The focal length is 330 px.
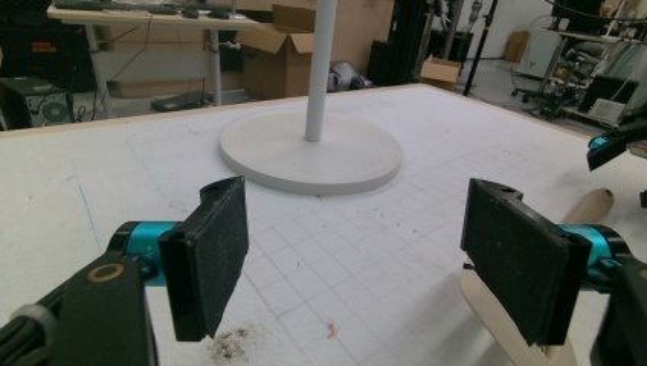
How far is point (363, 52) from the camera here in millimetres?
3254

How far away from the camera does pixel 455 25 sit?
129.49 inches

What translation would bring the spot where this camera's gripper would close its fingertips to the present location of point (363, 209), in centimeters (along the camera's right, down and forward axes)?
(2.6, 1.6, 18.3)

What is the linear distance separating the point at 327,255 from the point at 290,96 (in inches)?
87.07

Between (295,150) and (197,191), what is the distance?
0.373 feet

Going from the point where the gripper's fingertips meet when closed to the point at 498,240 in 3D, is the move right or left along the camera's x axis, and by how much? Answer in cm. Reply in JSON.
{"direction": "right", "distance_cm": 3.7}

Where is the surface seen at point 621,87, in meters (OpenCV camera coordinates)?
(2.538, -0.813, 2.801)

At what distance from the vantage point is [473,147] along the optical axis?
1.490 ft

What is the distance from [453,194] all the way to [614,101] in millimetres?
3528

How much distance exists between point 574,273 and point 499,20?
5.246 meters

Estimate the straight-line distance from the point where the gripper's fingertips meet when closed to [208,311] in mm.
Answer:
57

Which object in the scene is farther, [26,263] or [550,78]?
[550,78]

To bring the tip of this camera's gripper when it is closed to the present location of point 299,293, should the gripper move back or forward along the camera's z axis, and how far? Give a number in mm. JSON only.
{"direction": "forward", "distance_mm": 95}

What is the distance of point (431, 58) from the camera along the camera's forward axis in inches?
111.33

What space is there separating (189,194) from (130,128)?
0.560ft

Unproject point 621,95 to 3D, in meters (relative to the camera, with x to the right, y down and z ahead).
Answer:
(2.561, -0.755, 2.825)

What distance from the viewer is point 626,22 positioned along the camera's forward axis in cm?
306.7

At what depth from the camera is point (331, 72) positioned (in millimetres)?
2537

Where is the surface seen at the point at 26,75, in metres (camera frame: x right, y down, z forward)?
(-1.817, -0.659, 2.013)

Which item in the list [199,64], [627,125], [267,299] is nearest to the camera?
[267,299]

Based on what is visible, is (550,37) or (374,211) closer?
(374,211)

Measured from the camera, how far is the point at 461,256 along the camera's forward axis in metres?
0.254

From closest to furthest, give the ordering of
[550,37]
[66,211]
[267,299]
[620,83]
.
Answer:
[267,299] < [66,211] < [620,83] < [550,37]

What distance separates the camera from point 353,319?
19.6 cm

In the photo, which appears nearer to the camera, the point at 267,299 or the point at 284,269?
the point at 267,299

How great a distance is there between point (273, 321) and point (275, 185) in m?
0.142

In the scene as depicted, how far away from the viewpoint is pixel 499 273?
0.290 ft
